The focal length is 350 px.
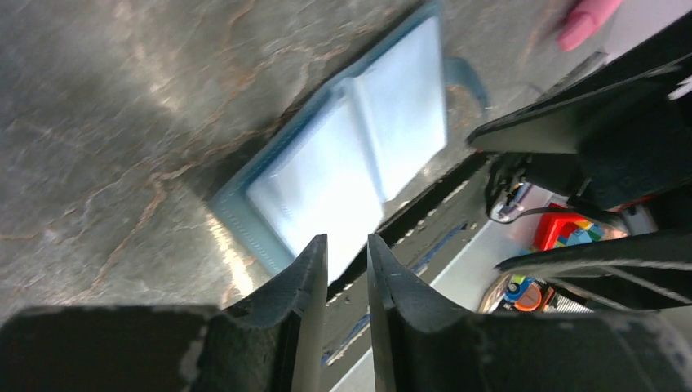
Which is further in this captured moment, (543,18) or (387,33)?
(543,18)

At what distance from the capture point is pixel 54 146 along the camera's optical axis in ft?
0.325

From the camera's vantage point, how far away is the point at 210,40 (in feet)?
0.385

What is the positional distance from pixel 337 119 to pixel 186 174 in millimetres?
66

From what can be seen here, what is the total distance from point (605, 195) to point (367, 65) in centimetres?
14.4

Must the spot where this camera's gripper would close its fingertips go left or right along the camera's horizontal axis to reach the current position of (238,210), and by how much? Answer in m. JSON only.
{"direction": "left", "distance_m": 0.045}

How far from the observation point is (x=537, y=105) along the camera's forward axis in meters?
0.164

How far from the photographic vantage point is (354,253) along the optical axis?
21.5 cm

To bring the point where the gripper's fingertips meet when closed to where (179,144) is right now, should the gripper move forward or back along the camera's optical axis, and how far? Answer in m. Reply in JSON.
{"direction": "back", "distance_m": 0.024}

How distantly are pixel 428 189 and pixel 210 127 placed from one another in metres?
0.221

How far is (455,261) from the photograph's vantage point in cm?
43.9

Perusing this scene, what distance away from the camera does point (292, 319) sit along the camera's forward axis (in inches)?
2.52

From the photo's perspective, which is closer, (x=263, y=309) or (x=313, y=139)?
(x=263, y=309)

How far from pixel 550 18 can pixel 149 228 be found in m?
0.375

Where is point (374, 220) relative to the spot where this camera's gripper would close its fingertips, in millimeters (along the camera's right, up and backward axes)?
(16, 5, -69)

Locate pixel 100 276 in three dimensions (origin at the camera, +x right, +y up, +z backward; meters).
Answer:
(-0.089, -0.028, -0.124)

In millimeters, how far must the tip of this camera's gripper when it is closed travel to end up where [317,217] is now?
30

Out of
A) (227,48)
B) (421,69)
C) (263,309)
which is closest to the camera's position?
(263,309)

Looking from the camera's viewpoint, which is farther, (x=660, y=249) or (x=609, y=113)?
(x=609, y=113)

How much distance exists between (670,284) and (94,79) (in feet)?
0.739

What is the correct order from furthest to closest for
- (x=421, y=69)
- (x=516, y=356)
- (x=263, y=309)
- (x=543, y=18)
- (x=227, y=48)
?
(x=543, y=18) → (x=421, y=69) → (x=227, y=48) → (x=263, y=309) → (x=516, y=356)

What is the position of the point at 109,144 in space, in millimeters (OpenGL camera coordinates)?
(-75, 16, -109)

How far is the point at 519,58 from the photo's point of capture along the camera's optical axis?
0.317m

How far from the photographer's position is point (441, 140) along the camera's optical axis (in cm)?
24.6

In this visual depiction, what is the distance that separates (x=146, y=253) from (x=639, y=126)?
0.761 ft

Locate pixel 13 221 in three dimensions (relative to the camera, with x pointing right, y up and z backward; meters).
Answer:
(-0.096, -0.007, -0.100)

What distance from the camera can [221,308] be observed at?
0.576ft
